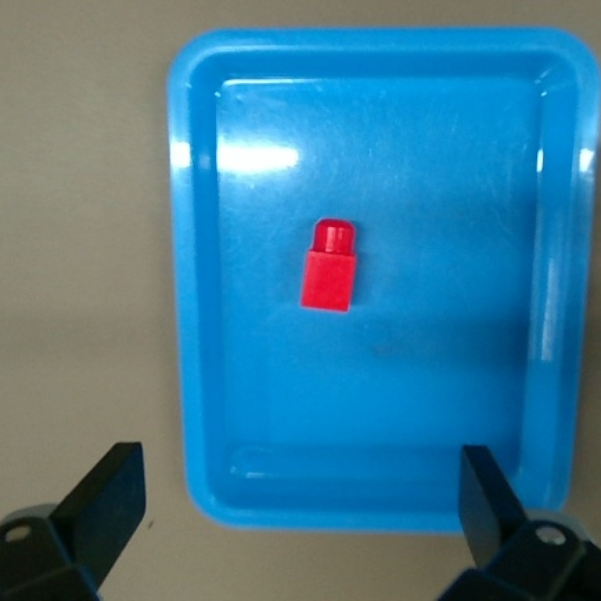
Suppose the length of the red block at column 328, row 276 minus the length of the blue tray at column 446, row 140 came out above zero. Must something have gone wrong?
yes
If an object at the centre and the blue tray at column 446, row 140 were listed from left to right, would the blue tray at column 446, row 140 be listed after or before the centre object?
after
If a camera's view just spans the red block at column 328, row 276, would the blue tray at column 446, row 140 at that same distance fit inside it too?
no
